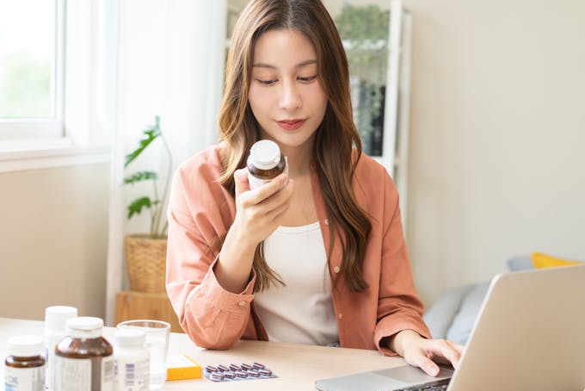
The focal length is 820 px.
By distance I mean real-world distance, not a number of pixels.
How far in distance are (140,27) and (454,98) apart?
4.27ft

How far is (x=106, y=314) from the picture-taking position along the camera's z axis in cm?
268

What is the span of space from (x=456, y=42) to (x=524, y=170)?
22.7 inches

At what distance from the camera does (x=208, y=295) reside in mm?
1392

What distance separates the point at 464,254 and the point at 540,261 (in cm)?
53

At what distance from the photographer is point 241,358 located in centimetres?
135

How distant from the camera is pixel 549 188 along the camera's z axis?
3.24 metres

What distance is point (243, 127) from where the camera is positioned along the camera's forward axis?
1.61 meters

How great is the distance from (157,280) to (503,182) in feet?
4.82

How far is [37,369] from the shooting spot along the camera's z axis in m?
0.98

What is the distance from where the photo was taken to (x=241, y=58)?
60.2 inches

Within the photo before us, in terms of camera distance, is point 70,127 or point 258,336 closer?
point 258,336

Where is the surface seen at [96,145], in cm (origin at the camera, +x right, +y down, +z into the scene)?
(-61, -16, 259)

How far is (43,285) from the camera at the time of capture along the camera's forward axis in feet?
7.33

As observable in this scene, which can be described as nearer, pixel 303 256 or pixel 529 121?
pixel 303 256

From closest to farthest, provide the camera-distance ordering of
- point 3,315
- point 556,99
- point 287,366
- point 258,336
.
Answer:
1. point 287,366
2. point 258,336
3. point 3,315
4. point 556,99

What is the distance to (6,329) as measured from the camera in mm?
1468

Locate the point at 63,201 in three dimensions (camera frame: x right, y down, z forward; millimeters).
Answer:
(-648, 18, 2333)

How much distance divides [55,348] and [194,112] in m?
1.90

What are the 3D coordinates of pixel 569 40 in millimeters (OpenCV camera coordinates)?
(1079, -601, 3188)

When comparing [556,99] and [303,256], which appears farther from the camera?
[556,99]

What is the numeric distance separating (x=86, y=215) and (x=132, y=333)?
156cm

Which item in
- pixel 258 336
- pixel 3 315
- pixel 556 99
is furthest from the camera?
pixel 556 99
